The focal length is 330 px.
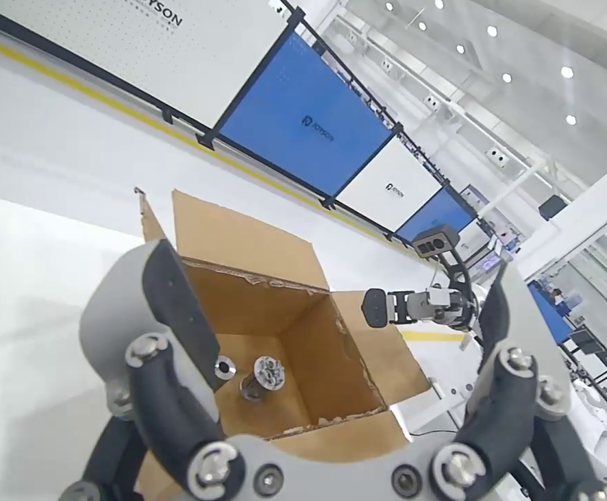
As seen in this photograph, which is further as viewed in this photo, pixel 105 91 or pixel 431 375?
pixel 431 375

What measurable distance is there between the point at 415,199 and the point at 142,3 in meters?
3.303

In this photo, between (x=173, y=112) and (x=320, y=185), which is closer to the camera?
(x=173, y=112)

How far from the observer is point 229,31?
2141mm

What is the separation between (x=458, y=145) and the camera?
21.023 ft

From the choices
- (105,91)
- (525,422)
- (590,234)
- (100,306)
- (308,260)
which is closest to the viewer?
(525,422)

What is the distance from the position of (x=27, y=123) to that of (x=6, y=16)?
727 mm

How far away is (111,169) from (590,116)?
739.5cm

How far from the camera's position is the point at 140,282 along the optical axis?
0.091 m

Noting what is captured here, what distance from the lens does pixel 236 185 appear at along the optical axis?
2.566 metres

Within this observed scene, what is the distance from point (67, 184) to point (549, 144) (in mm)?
7652

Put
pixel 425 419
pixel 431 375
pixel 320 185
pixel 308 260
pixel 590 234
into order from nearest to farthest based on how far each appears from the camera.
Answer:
pixel 308 260 < pixel 425 419 < pixel 431 375 < pixel 320 185 < pixel 590 234

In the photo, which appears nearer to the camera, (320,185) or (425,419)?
(425,419)

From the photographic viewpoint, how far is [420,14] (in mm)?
6501

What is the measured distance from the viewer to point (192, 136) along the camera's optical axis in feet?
8.471

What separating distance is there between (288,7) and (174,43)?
0.782 m

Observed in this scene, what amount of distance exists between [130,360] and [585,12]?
6657 mm

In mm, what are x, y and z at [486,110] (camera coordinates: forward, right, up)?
(6497, 3859, 2970)

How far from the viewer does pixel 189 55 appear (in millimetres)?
2168

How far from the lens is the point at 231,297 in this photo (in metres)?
0.523

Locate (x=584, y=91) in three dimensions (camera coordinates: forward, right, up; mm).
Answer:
(4971, 4825, 2762)

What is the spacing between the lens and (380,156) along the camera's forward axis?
338.2 centimetres

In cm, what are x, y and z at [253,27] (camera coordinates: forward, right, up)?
(217.4, -33.5, 148.2)
